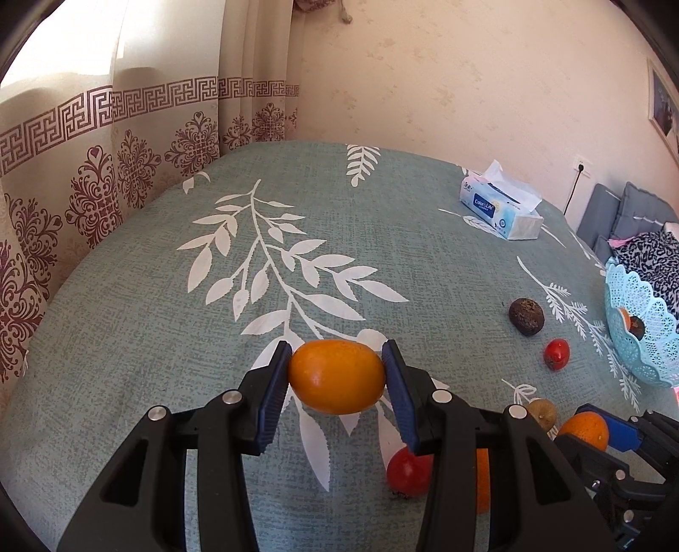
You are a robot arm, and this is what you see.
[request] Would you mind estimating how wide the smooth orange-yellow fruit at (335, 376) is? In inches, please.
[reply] 1.6in
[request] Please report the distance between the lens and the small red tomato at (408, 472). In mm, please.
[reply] 94mm
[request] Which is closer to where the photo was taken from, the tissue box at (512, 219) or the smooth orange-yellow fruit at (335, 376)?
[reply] the smooth orange-yellow fruit
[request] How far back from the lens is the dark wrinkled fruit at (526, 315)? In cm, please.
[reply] 18.5cm
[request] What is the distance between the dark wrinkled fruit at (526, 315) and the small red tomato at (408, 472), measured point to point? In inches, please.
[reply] 6.8in
